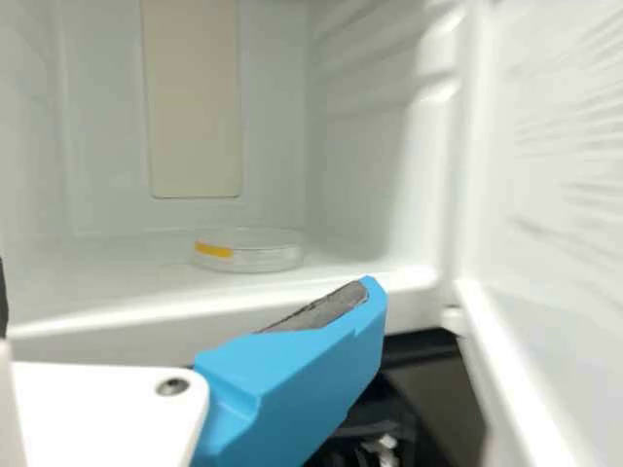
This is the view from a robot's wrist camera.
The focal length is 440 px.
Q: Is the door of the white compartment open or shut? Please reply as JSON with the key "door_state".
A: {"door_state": "open"}
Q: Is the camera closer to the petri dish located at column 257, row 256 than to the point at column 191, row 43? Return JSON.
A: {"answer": true}
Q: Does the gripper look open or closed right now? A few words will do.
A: Apparently open
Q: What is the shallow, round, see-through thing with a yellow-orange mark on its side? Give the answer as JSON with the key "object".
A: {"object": "petri dish"}
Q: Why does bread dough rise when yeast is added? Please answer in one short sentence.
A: Yeast ferments sugars and releases carbon dioxide gas that puffs up the dough.
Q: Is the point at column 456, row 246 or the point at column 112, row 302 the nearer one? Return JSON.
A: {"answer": "point at column 112, row 302"}
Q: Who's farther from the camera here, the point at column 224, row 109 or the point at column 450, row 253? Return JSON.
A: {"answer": "point at column 224, row 109"}
